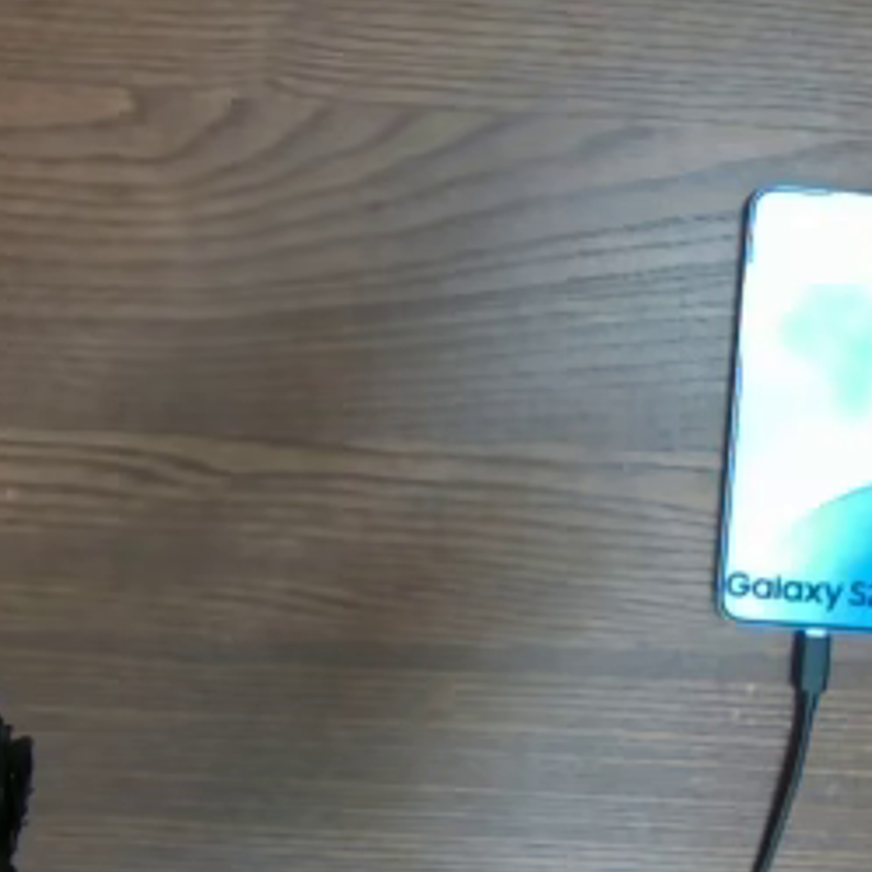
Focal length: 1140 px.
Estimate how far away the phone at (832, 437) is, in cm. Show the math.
Real size ≈ 15.8 cm
Edges: (817, 629), (852, 193)
Apparent size = √((852 - 817)² + (629 - 193)²) = 437 px
Depth = focal length × real size / apparent size = 1140 × 15.8 / 437 = 41.2 cm
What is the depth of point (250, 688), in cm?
40.3
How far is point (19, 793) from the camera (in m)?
0.10
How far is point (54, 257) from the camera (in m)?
0.40
